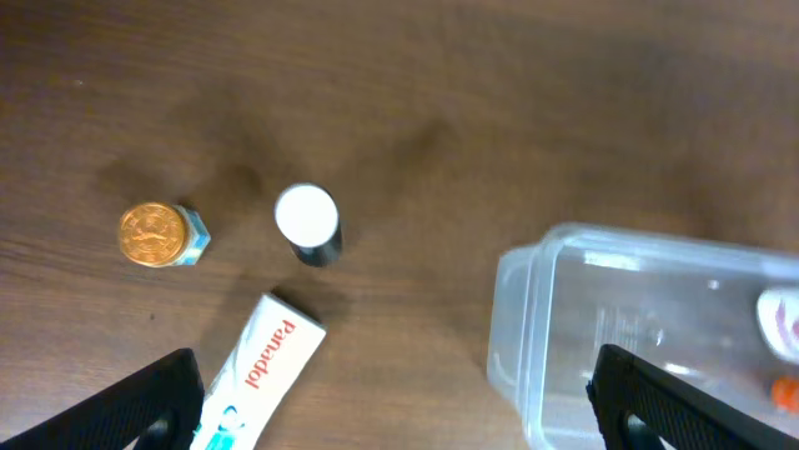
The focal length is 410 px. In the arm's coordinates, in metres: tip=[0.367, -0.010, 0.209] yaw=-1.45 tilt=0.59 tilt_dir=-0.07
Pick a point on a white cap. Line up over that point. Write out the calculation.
White cap: at (306, 211)
Going straight down, the gripper lands at: (362, 303)
Offset right in the image: about -0.034 m
Offset up in the image: about 0.053 m
Image right, in the arm's axes = (cos(yaw), sin(yaw)) = (cos(-1.45), sin(-1.45)) = (0.121, -0.993)
Image up, in the arm's axes = (-sin(yaw), cos(yaw)) = (0.993, 0.121)
Move = offset right * image right + offset up * image up = -0.034 * (0.121, -0.993) + 0.053 * (0.993, 0.121) = (0.049, 0.040) m
New position = tip + move = (0.367, -0.010) + (0.049, 0.040) = (0.416, 0.030) m
Distance to move = sqrt(0.049^2 + 0.040^2) = 0.063 m
Lined up before the move (within 0.02 m)? 0.063 >= 0.02, so no
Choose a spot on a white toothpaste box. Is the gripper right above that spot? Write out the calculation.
White toothpaste box: at (281, 338)
Going straight down, the gripper lands at: (362, 303)
Offset right in the image: about -0.056 m
Offset up in the image: about -0.020 m
Image right, in the arm's axes = (cos(yaw), sin(yaw)) = (cos(-1.45), sin(-1.45)) = (0.121, -0.993)
Image up, in the arm's axes = (-sin(yaw), cos(yaw)) = (0.993, 0.121)
Move = offset right * image right + offset up * image up = -0.056 * (0.121, -0.993) + (-0.020) * (0.993, 0.121) = (-0.027, 0.053) m
New position = tip + move = (0.367, -0.010) + (-0.027, 0.053) = (0.340, 0.043) m
Distance to move = sqrt((-0.027)^2 + 0.053^2) = 0.059 m
Lined up (within 0.02 m)? 0.059 >= 0.02, so no
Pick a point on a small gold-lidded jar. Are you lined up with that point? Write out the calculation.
Small gold-lidded jar: at (165, 238)
Going straight down, the gripper lands at: (362, 303)
Offset right in the image: about -0.125 m
Offset up in the image: about 0.043 m
Image right, in the arm's axes = (cos(yaw), sin(yaw)) = (cos(-1.45), sin(-1.45)) = (0.121, -0.993)
Image up, in the arm's axes = (-sin(yaw), cos(yaw)) = (0.993, 0.121)
Move = offset right * image right + offset up * image up = -0.125 * (0.121, -0.993) + 0.043 * (0.993, 0.121) = (0.028, 0.129) m
New position = tip + move = (0.367, -0.010) + (0.028, 0.129) = (0.395, 0.119) m
Distance to move = sqrt(0.028^2 + 0.129^2) = 0.132 m
Lined up (within 0.02 m)? 0.132 >= 0.02, so no
